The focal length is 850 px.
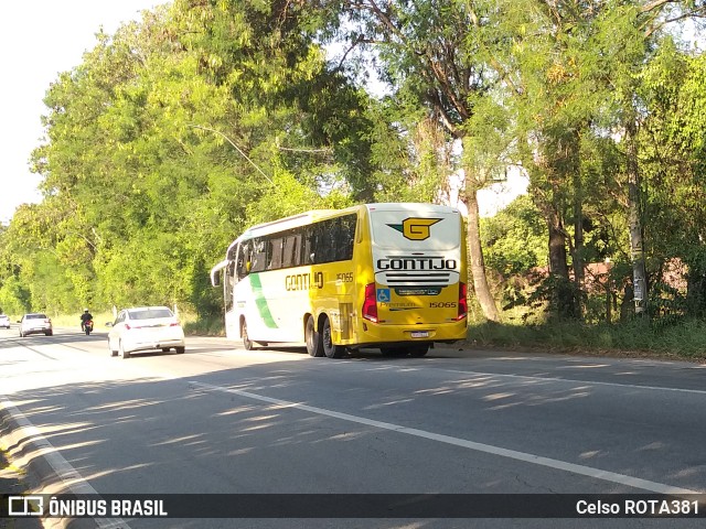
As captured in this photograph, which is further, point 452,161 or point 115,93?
point 115,93

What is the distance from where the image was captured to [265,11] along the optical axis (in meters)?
25.8

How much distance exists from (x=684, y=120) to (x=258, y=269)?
1389cm

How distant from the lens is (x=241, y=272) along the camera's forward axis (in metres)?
29.0

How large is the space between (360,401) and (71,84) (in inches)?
2516

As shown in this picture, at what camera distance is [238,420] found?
1095cm

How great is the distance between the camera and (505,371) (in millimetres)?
15250

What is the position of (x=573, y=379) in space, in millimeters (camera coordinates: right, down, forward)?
(3433, 1798, 13258)

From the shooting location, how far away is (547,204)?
2339 centimetres

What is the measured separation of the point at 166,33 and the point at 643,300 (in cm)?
2195

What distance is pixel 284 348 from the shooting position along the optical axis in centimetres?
2814

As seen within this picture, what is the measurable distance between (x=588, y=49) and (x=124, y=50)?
171 feet

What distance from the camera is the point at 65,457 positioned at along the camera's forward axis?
9.14 metres

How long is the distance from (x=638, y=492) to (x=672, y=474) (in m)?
0.63

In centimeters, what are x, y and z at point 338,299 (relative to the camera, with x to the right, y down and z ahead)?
(-37, 86, 2100)

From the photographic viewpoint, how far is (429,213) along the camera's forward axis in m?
20.6

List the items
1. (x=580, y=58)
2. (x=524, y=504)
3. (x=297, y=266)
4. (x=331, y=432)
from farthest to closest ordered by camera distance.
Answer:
(x=297, y=266)
(x=580, y=58)
(x=331, y=432)
(x=524, y=504)

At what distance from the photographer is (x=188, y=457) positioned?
8672mm

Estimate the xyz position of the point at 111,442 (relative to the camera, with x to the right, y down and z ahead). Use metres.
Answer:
(-2.83, 2.09, 9.98)

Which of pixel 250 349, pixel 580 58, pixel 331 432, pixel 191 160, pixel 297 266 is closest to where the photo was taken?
pixel 331 432

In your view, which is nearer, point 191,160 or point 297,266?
point 297,266

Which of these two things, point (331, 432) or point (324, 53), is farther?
point (324, 53)

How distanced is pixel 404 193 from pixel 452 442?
19.5 metres
